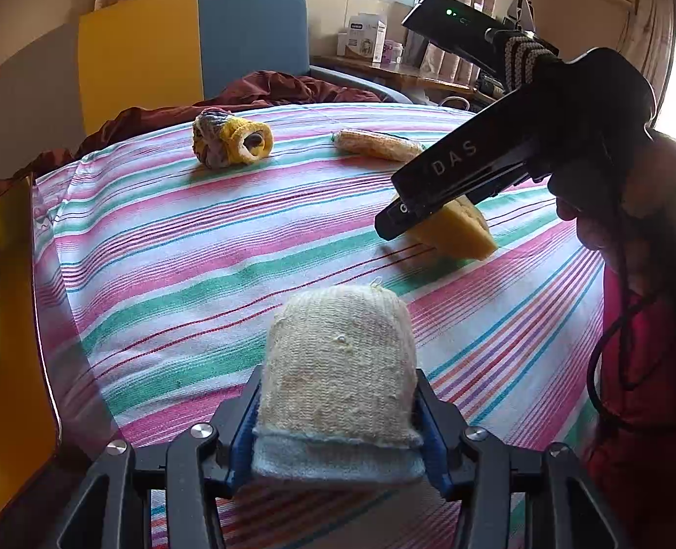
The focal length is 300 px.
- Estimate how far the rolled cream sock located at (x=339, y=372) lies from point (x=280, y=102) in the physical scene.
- 62.3 centimeters
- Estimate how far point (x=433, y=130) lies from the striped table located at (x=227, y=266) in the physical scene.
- 41.5 centimeters
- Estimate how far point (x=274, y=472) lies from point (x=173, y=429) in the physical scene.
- 5.9 centimeters
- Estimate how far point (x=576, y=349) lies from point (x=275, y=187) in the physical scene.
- 25.8 centimeters
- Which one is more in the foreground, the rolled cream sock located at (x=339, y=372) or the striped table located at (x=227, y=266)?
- the rolled cream sock
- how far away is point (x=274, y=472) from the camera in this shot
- 6.8 centimeters
